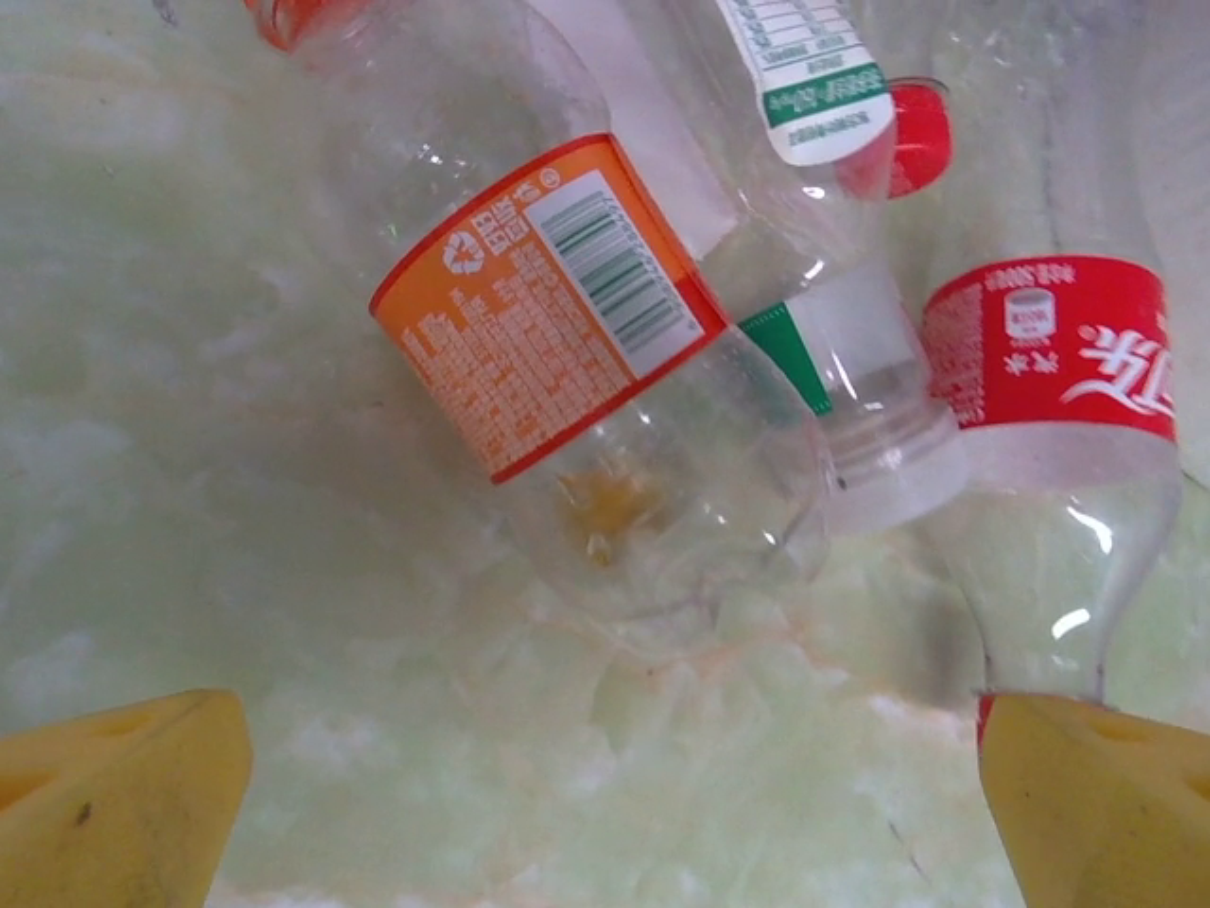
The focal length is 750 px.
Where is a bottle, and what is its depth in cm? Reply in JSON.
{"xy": [477, 199], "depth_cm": 11.8}
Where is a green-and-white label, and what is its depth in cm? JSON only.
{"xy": [825, 103], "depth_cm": 15.8}
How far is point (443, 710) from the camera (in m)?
0.155
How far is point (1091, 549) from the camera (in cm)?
18.2
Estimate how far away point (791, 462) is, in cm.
13.7
